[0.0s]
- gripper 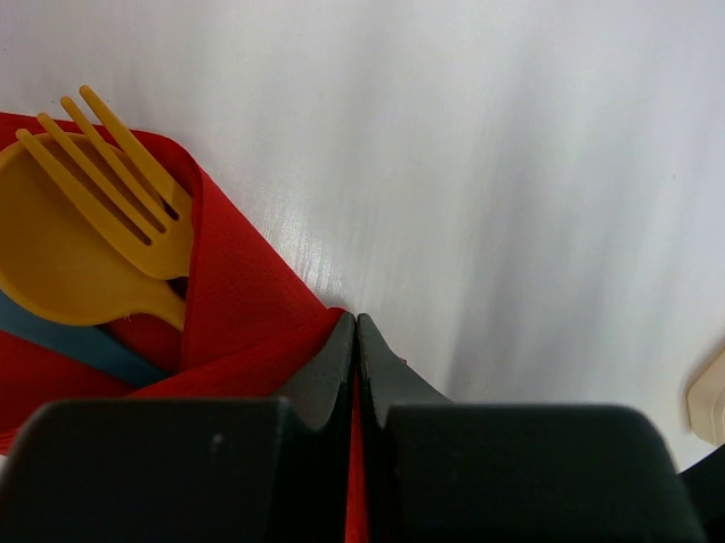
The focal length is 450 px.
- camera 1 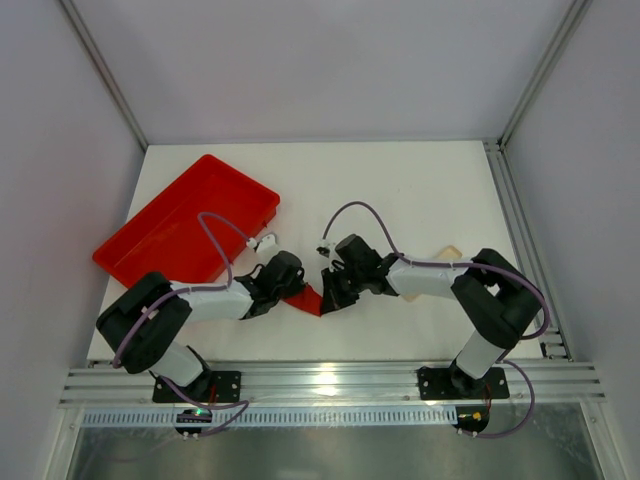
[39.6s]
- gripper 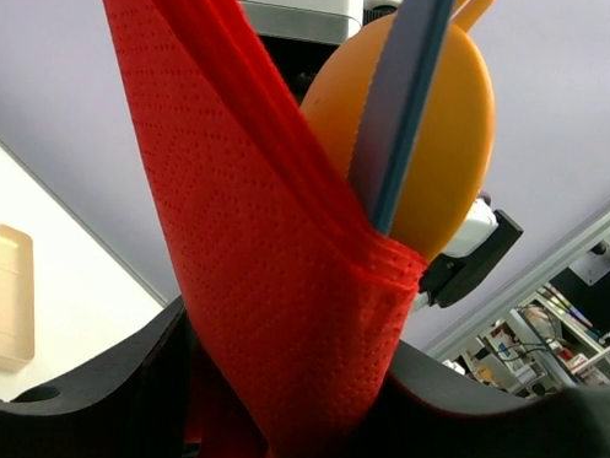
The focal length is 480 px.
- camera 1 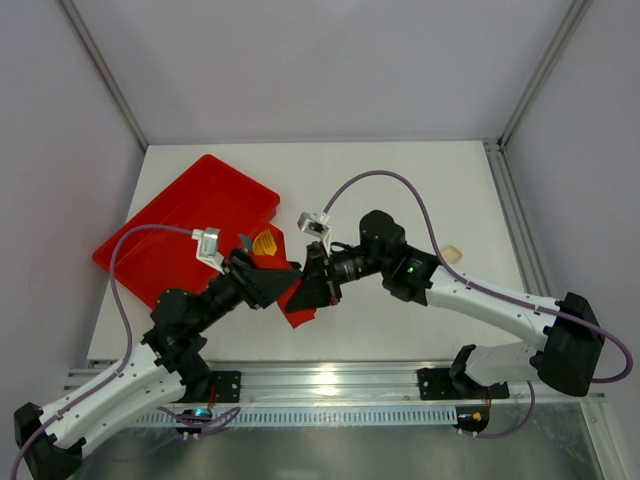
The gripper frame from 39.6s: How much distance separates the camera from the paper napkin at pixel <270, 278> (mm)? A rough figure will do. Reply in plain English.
77 mm, roughly.
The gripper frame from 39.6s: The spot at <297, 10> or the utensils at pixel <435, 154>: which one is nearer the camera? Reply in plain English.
The utensils at pixel <435, 154>, it seems.
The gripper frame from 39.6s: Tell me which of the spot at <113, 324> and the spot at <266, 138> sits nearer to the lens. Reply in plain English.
The spot at <266, 138> is nearer the lens.
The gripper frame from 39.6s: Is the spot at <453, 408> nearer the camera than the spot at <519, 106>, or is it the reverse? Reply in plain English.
The spot at <453, 408> sits closer.
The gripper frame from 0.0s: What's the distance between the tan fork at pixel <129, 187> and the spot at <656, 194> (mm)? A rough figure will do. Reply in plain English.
About 241 mm apart.
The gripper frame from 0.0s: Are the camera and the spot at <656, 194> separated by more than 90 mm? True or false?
True
